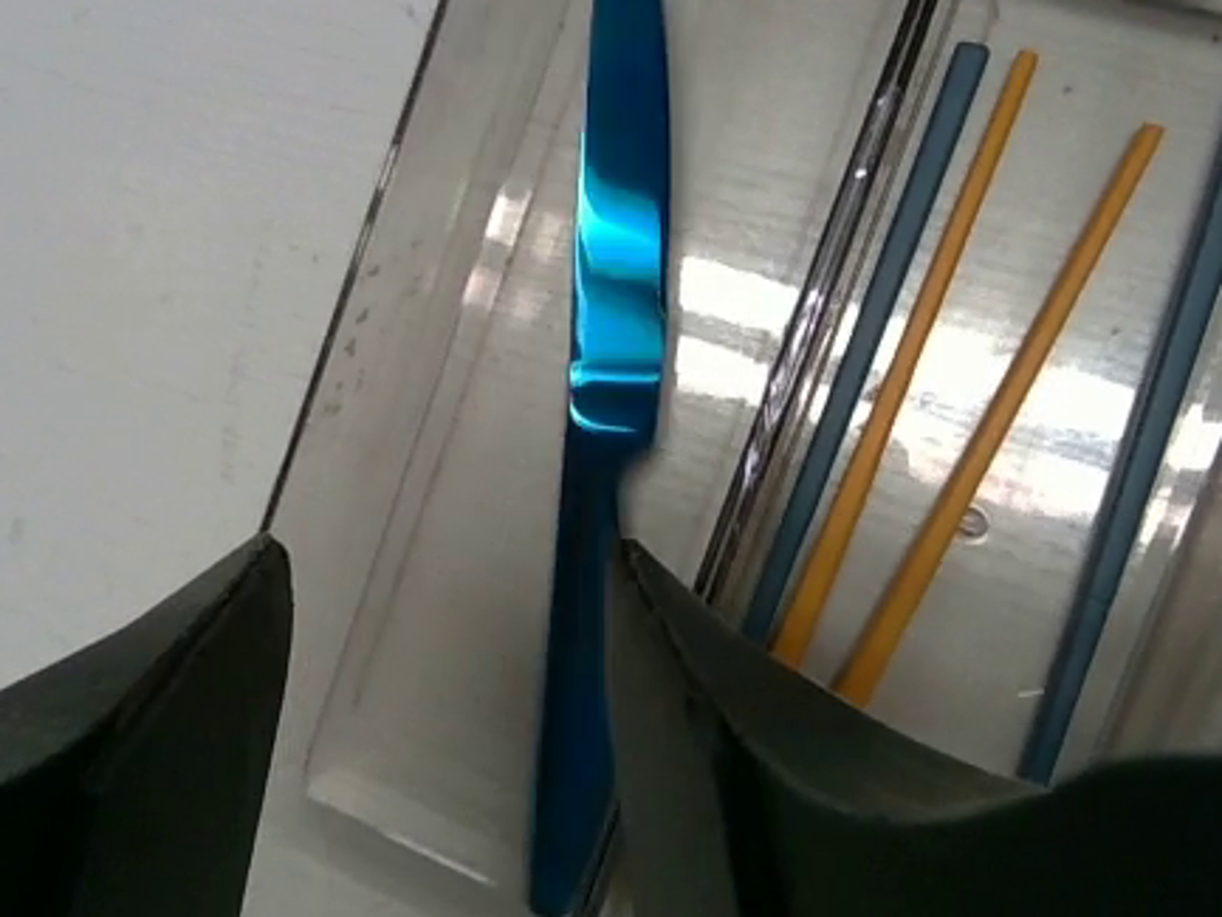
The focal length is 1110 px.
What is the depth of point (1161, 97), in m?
0.214
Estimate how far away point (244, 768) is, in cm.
12.1
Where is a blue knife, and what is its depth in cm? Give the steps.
Position in the image: (625, 150)
Endpoints: (568, 397), (658, 404)
Size in the image = sqrt((658 - 568)^2 + (404 - 397)^2) = 90 px
Real size ≈ 1.9 cm
Depth = focal length * real size / size in the image = 1110 * 1.9 / 90 = 23.4 cm
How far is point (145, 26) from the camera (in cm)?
27.9
